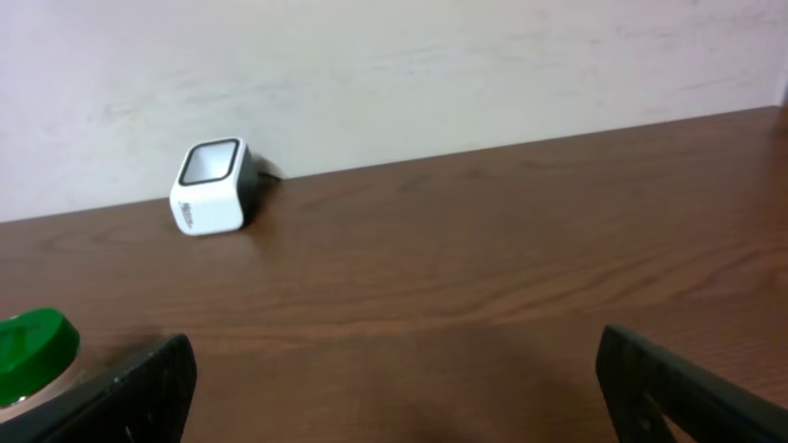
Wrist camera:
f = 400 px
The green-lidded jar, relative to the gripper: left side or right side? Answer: Left
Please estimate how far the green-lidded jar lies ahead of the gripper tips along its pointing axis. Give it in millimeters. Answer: 113 mm
